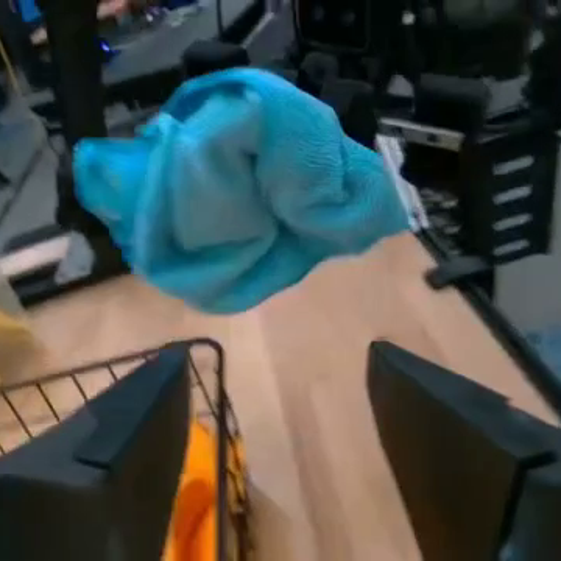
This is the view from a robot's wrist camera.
As far as I can tell, the teal towel @ (242, 194) is 18.9 centimetres from the camera.
In the tool frame, the up-or-down offset from the tool line to the teal towel @ (242, 194) is 2.3 centimetres up.
The left/right gap between the gripper fingers and the teal towel @ (242, 194) measures 0.9 centimetres to the left.
